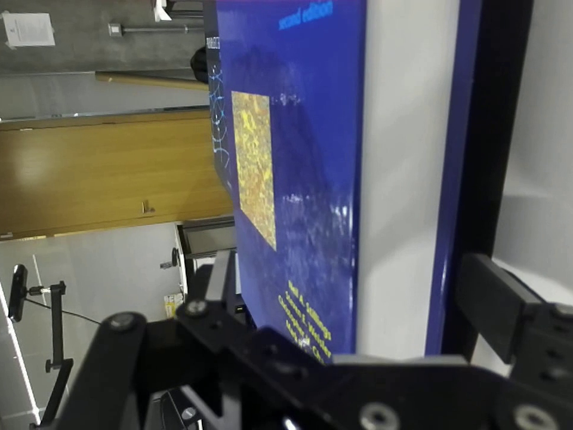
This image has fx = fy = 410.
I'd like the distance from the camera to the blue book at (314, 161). 0.14 meters
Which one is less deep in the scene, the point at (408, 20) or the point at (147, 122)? the point at (408, 20)
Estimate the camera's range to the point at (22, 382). 4.21 meters
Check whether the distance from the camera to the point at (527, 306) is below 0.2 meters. yes
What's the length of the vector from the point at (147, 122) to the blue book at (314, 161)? 3.77 meters
